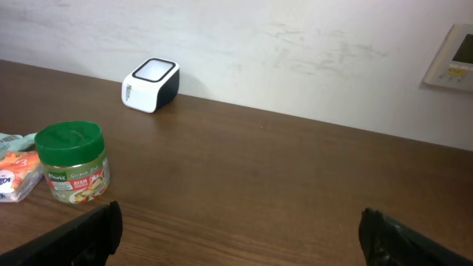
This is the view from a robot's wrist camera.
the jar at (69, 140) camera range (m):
0.267
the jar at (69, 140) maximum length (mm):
100
